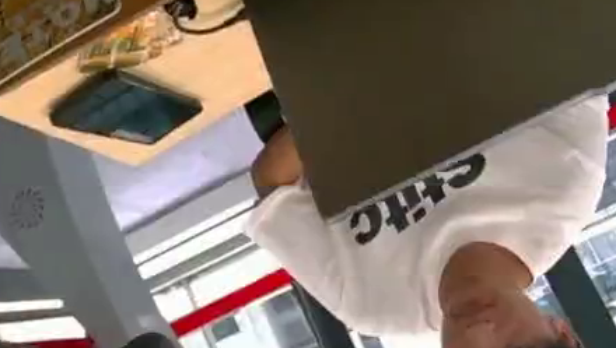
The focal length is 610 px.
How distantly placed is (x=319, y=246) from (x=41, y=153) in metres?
0.70

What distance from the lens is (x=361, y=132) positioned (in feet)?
1.01

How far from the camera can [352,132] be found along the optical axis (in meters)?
0.31

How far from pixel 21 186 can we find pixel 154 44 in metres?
0.95

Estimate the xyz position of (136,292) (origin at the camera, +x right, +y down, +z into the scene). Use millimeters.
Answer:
(-401, 277, 1364)

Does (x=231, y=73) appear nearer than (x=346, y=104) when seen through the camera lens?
No

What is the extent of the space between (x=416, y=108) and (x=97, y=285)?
1.10m

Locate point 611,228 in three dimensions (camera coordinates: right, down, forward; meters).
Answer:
(1.455, 0.274, 3.107)

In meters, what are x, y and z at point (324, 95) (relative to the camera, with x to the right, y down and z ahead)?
(0.007, -0.041, 0.332)

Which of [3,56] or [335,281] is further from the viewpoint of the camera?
[335,281]

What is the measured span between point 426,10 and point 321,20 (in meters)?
0.06

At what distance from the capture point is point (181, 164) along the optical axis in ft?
9.46

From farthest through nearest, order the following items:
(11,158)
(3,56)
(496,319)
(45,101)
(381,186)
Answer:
(11,158) > (496,319) > (45,101) > (381,186) > (3,56)

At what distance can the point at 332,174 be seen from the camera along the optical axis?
304 mm

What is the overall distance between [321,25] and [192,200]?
3.04 metres

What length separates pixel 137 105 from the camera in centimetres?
56.2

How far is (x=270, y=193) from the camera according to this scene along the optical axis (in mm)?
1019

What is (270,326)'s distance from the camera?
11.995 feet

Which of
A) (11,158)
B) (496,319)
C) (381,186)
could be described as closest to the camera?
(381,186)

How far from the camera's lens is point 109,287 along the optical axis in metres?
1.26

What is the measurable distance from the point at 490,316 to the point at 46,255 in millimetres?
926

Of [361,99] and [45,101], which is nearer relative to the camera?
[361,99]

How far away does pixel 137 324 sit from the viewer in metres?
1.28
